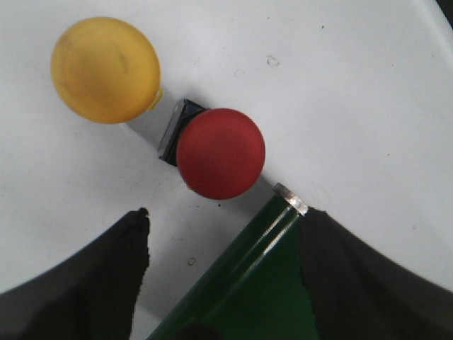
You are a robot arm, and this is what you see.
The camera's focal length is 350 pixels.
I'd like to know the width of the yellow button at (106, 70). I need it in millimetres. About 38 mm across.
Planning a pinch grasp on the red button at (221, 144): how wide is it? I need it in millimetres. 38 mm wide.
Distance of the red button at (221, 144) from the lens? I need it in millimetres. Its depth is about 144 mm.
What depth would a depth sensor at the camera report for the yellow button at (106, 70)? I need it in millimetres. It's roughly 128 mm from the lens.
